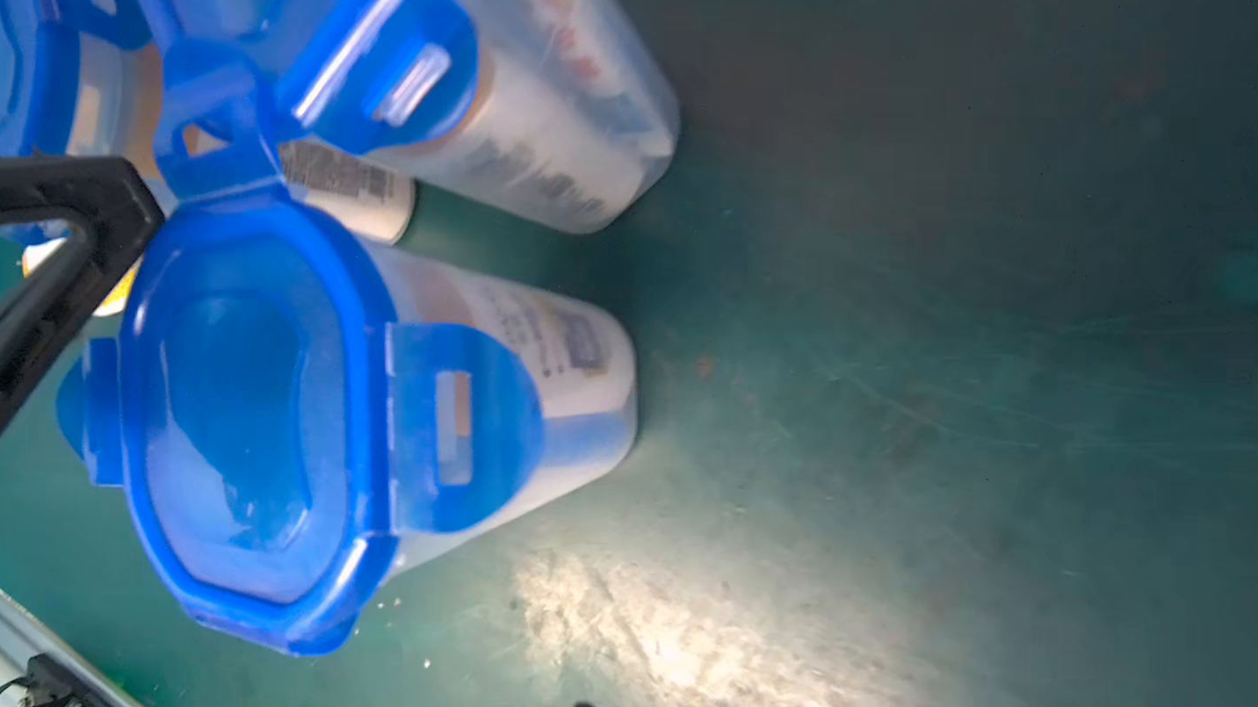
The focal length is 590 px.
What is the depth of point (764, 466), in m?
0.211
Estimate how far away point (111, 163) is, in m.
0.115
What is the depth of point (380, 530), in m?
0.106
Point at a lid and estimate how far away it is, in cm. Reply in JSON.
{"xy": [314, 32], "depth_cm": 10.5}
